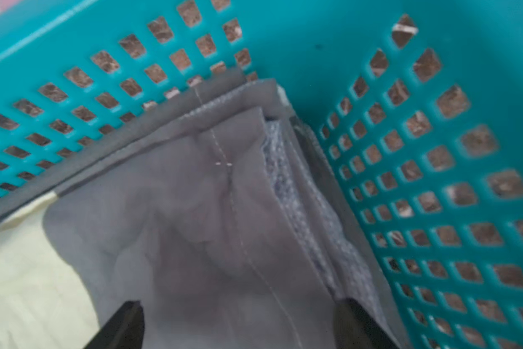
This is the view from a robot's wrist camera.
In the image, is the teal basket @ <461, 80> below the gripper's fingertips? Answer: No
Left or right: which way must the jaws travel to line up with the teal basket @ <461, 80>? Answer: Right!
